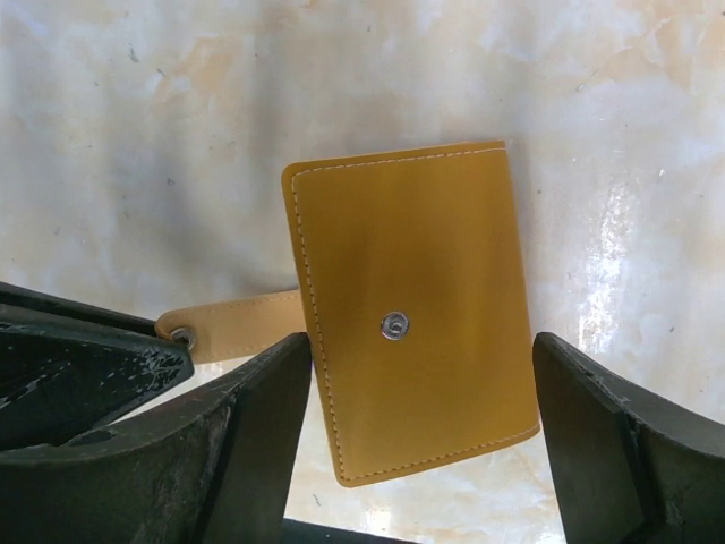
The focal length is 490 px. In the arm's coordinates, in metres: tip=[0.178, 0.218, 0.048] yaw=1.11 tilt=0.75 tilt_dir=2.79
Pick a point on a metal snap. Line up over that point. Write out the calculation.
Metal snap: at (397, 320)
Where the gripper would land: (426, 333)
Offset right in the picture ≈ -0.009 m
Offset up in the picture ≈ 0.004 m
Picture right, in the arm's axes = (cos(yaw), sin(yaw)) = (cos(1.11), sin(1.11)) = (0.445, 0.896)
Picture up, in the arm's axes = (-sin(yaw), cos(yaw)) = (-0.896, 0.445)
Move = offset right × picture right + offset up × picture up = -0.009 × (0.445, 0.896) + 0.004 × (-0.896, 0.445) = (-0.008, -0.006) m
Goal = tip + move = (0.178, 0.218) + (-0.008, -0.006) = (0.170, 0.212) m
Distance to move = √((-0.008)² + (-0.006)²) = 0.010 m
Already lined up (within 0.02 m)? 0.010 < 0.02, so yes
